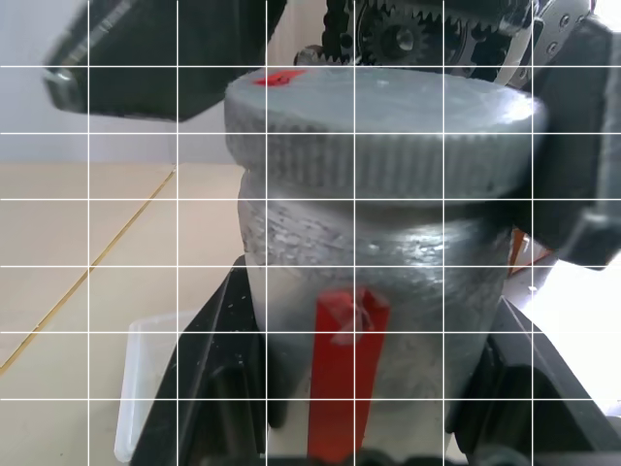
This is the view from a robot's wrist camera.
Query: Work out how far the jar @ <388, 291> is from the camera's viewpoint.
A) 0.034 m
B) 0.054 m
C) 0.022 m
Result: B
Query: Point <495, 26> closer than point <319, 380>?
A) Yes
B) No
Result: B
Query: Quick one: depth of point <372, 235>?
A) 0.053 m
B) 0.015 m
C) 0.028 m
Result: A
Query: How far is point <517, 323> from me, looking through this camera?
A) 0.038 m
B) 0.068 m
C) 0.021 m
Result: B
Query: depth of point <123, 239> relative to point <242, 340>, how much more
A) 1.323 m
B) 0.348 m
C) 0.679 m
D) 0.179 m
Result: B
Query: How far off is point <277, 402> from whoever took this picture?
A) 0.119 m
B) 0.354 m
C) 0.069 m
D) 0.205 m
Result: C
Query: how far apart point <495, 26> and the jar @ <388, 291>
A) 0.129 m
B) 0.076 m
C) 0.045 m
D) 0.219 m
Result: B
